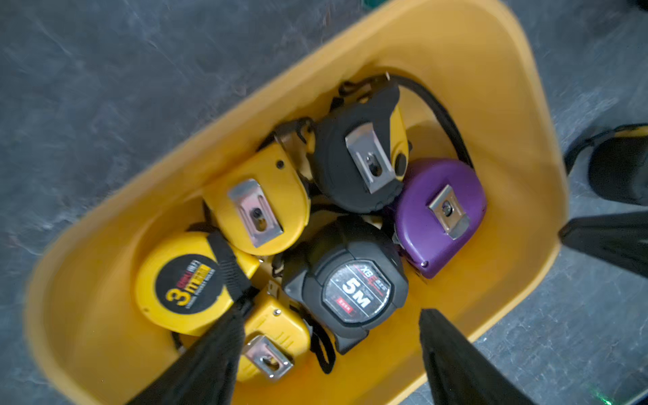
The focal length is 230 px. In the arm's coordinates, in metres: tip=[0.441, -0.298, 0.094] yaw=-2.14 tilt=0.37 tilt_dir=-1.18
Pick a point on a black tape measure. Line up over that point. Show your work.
Black tape measure: pixel (343, 274)
Where the gripper would land: (311, 280)
Gap right in the image ≈ 0.019 m
Gap up in the image ≈ 0.002 m
Image right, in the arm's axes = (cos(yaw), sin(yaw)) = (cos(-2.14), sin(-2.14)) = (-0.539, -0.842)
Image up, in the arm's axes = (-sin(yaw), cos(yaw)) = (0.842, -0.539)
Move = gap right · image right + gap up · image up = 0.019 · (-0.539, -0.842) + 0.002 · (0.842, -0.539) = (-0.009, -0.017) m
New position = tip + move = (0.441, -0.298) + (-0.009, -0.017) = (0.432, -0.315) m
Distance to move = √((-0.009)² + (-0.017)²) = 0.019 m
Lined up already (within 0.02 m)? 0.019 < 0.02, so yes
